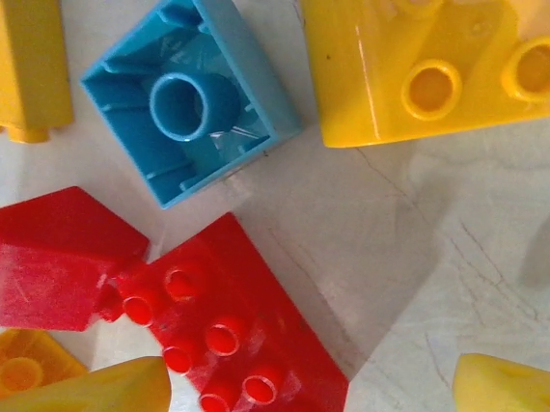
Q: Scanning the image like a line of English text, which would you come to first, the large yellow brick seen at [454, 68] or the upturned blue brick seen at [187, 96]?
A: the upturned blue brick
Q: When the large yellow brick seen at [454, 68] is pulled away from the red brick seen at [240, 357], which side of the large yellow brick seen at [454, 68] goes last, right or left?
A: left
Q: With scissors working up from the picture's bottom, which of the red brick seen at [240, 357] or the upturned blue brick seen at [187, 96] do they reach first?
A: the red brick
